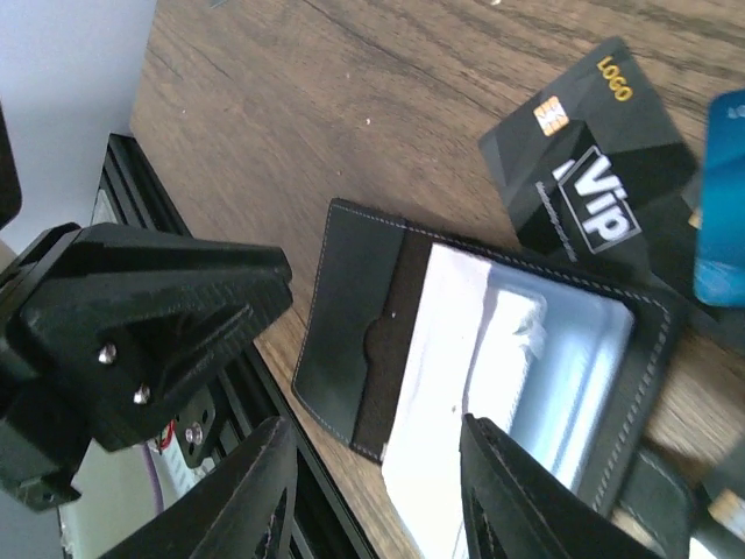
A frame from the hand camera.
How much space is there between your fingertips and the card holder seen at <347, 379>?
0.108 metres
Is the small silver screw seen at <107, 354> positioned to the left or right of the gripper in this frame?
Left
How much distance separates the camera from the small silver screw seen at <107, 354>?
0.150 metres
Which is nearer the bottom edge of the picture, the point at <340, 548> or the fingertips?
The point at <340, 548>
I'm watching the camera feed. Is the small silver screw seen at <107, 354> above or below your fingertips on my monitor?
Above
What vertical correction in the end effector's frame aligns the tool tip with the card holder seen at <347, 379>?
Down 0.054 metres
